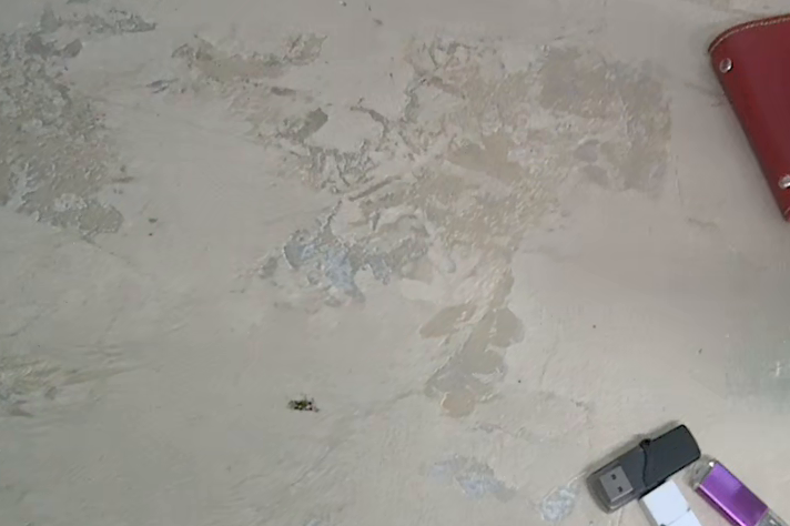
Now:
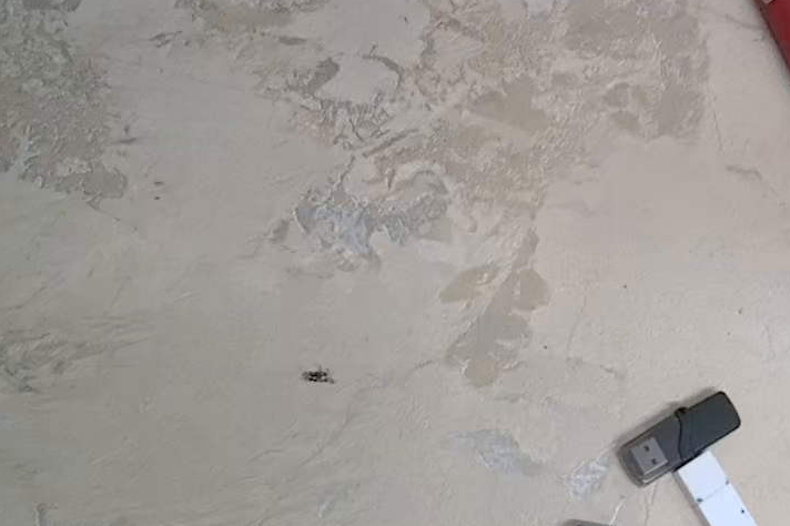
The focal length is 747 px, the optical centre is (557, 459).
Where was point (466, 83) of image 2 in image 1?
[447, 136]
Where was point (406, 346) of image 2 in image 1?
[388, 378]
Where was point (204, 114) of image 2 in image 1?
[198, 157]
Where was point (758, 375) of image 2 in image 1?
[716, 411]
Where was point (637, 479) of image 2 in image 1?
[605, 506]
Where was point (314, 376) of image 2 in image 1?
[299, 405]
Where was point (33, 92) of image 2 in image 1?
[32, 132]
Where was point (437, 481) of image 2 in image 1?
[416, 505]
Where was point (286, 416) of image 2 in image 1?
[272, 443]
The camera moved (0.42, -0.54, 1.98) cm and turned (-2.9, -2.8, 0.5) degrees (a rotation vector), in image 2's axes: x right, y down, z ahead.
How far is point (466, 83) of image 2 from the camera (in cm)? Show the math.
Match in image 1: (447, 136)
Lens distortion: small, but non-square pixels can throw off triangulation
Depth ≈ 35.6 cm
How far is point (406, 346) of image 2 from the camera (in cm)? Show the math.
Match in image 1: (388, 378)
Lens distortion: small, but non-square pixels can throw off triangulation
Depth ≈ 32.2 cm
